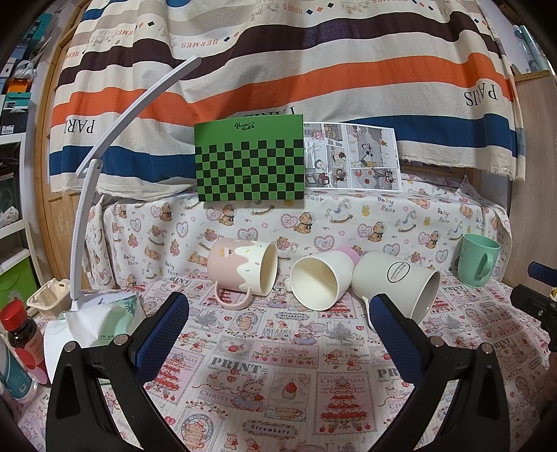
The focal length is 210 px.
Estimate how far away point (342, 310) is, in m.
0.280
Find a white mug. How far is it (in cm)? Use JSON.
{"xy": [410, 286], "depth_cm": 20.8}
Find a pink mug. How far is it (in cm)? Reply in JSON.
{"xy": [244, 266], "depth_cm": 29.2}
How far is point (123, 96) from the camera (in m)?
0.296
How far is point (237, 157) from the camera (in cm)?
30.9
